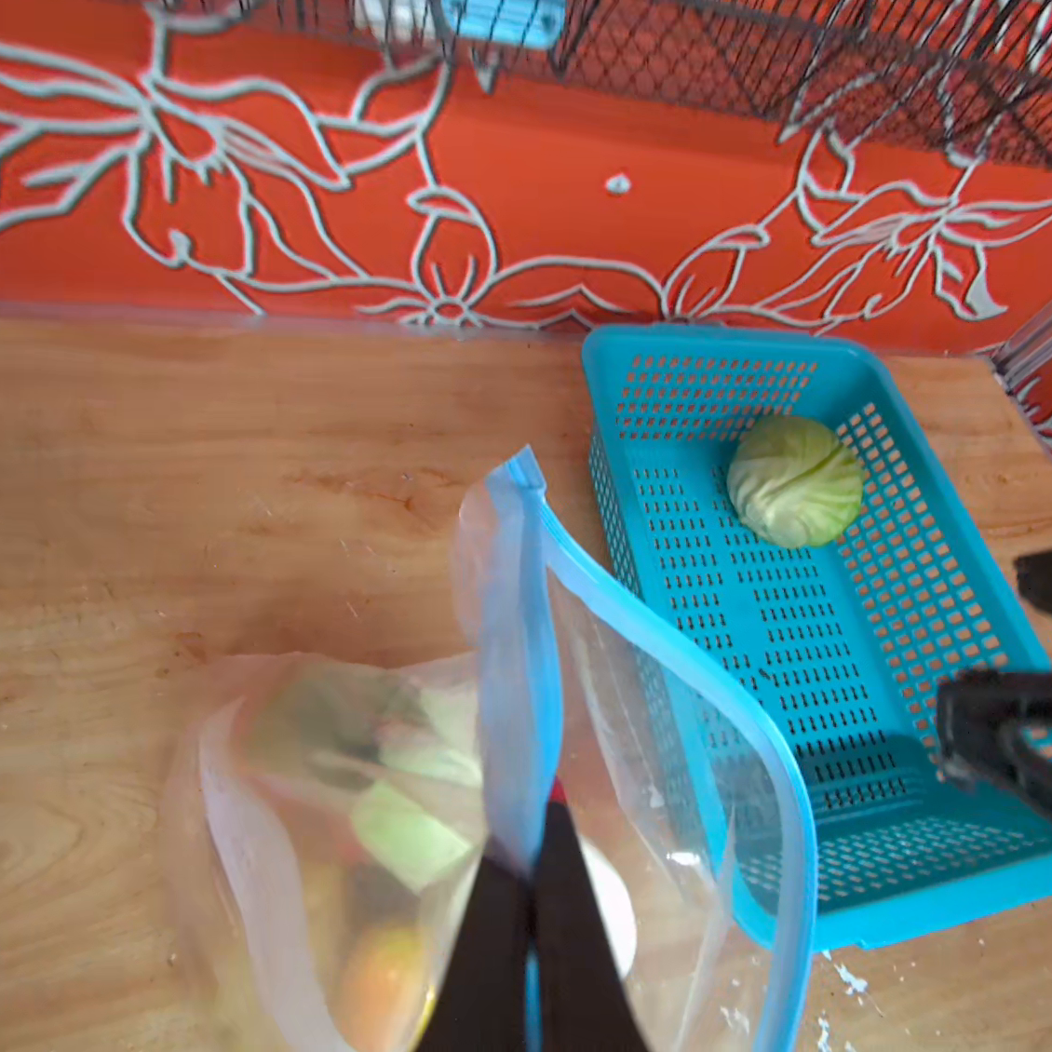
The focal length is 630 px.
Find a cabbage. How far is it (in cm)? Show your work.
Position in the image: (793, 471)
Edges: (755, 532), (834, 435)
Size in pixels = sqrt((834 - 755)**2 + (532 - 435)**2) = 125 px
Actual size ~ 9.0 cm
Depth = focal length * actual size / size in pixels = 630 * 9.0 / 125 = 45.4 cm
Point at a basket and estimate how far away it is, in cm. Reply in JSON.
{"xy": [842, 627], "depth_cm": 49.2}
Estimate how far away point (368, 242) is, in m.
0.501
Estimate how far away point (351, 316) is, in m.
0.553
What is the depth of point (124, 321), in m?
0.483
